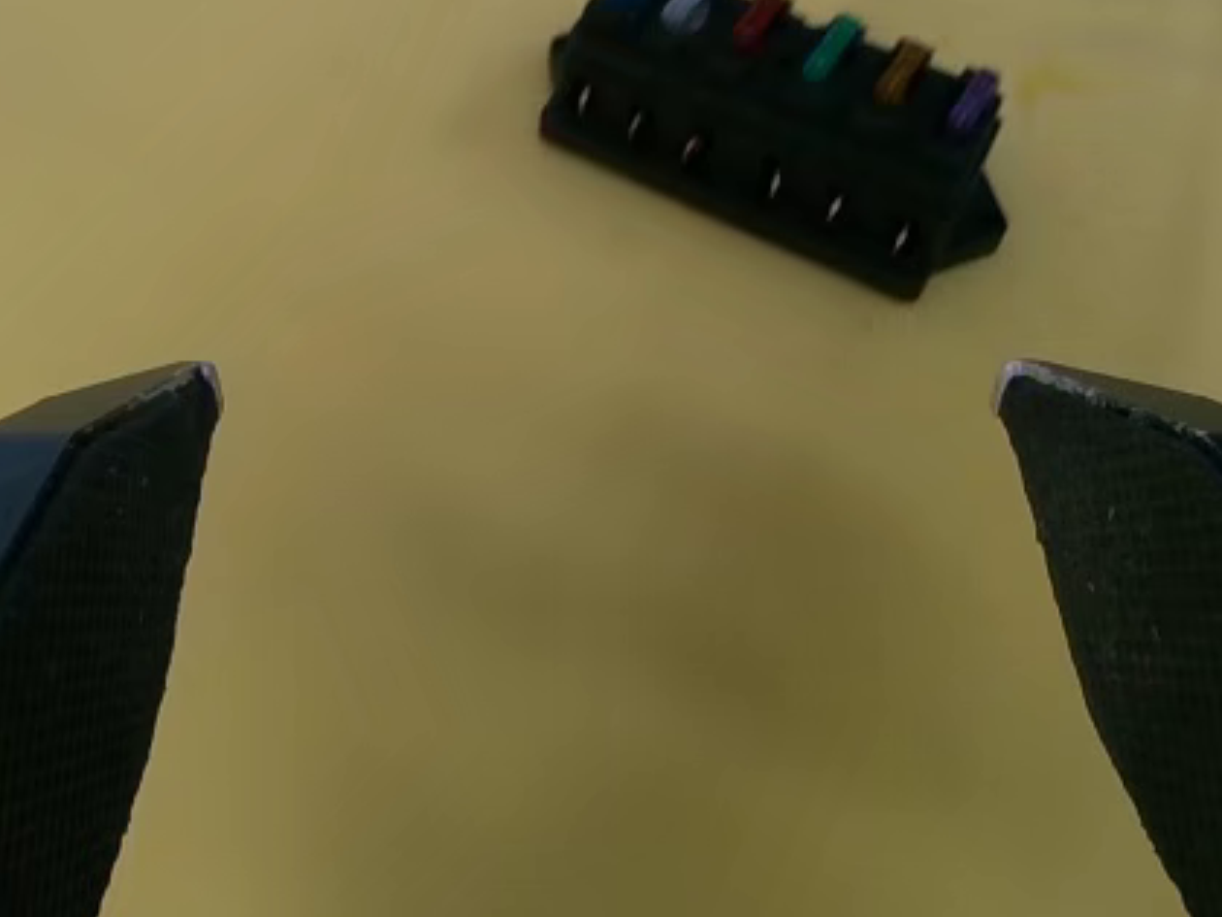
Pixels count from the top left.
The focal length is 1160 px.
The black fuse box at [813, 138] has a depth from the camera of 23.8 cm.
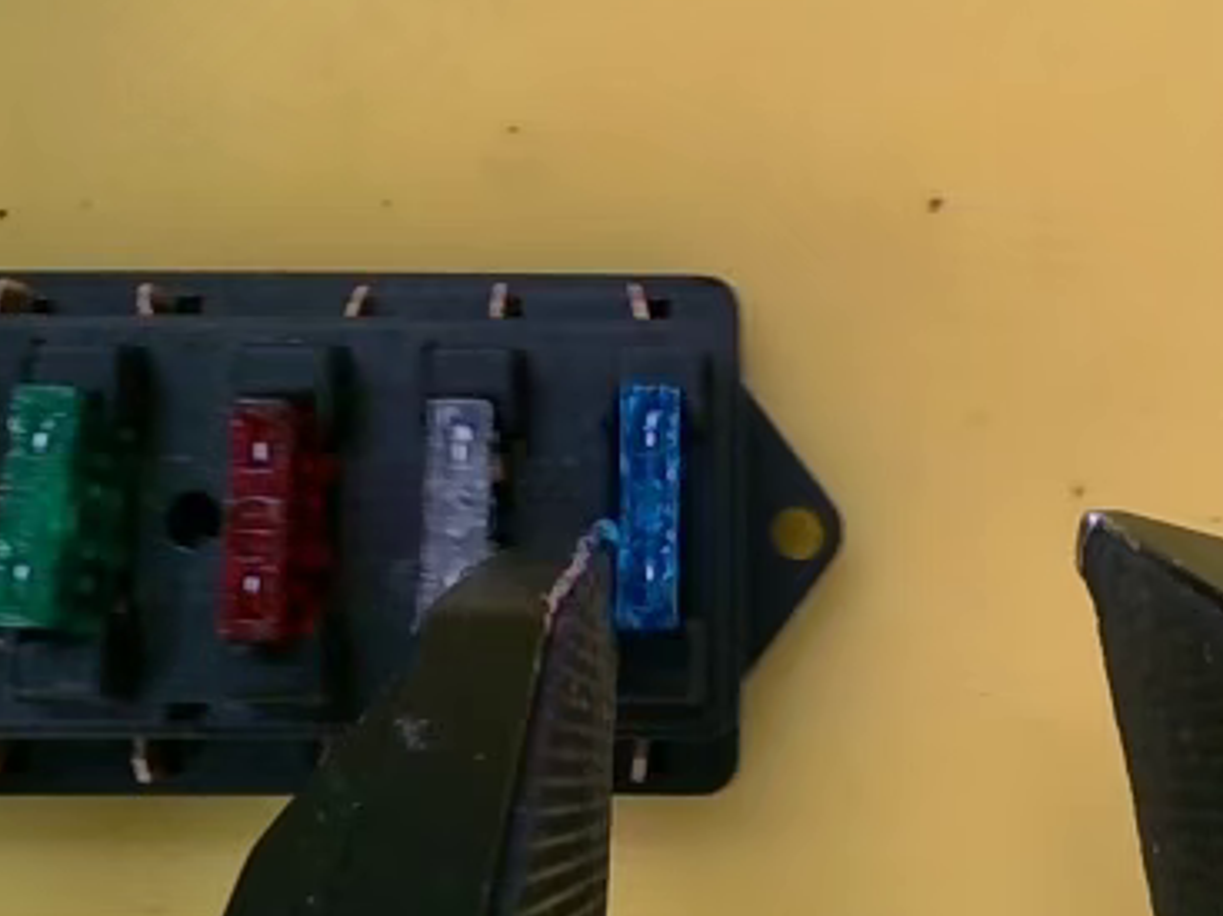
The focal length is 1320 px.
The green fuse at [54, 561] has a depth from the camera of 11.8 cm.
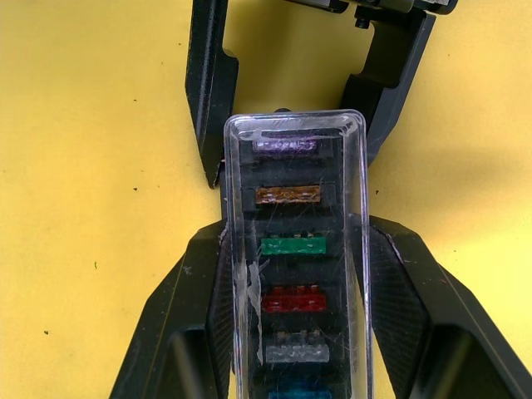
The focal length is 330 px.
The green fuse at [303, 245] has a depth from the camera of 9.3 cm.
